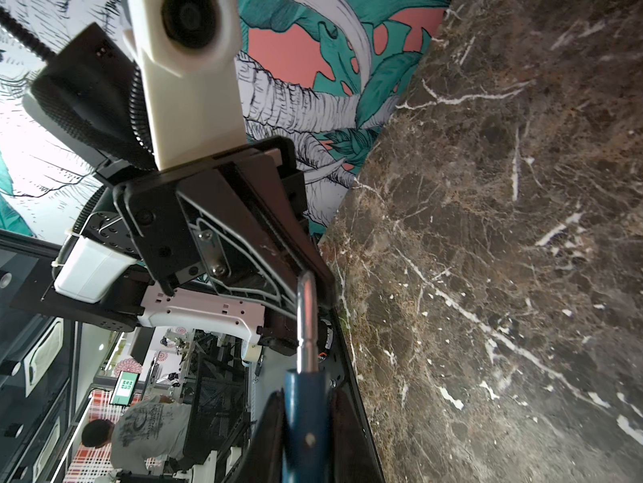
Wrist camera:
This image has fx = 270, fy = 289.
What distance is the point at (381,159) from the camera at?
=> 57.1 cm
What's the depth of the point at (329,203) in this frame?
=> 74.8 cm
What's the length of the vector from the point at (329,203) to the point at (488,191)?
=> 45.2 cm
